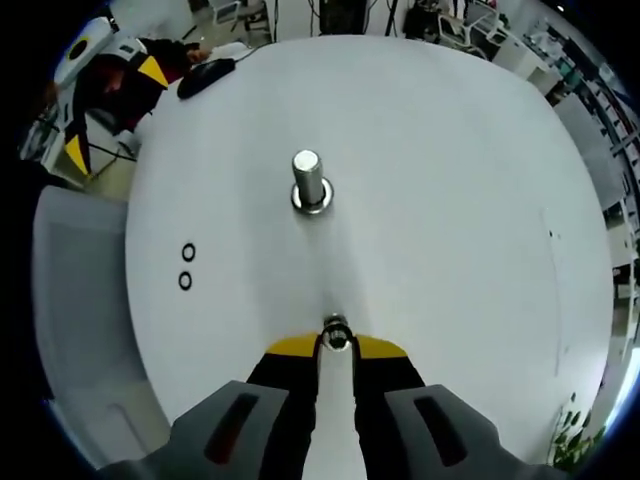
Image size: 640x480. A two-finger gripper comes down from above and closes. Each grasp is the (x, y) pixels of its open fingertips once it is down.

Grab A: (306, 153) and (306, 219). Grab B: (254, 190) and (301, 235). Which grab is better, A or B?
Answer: A

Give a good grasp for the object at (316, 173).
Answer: [[284, 188], [334, 183]]

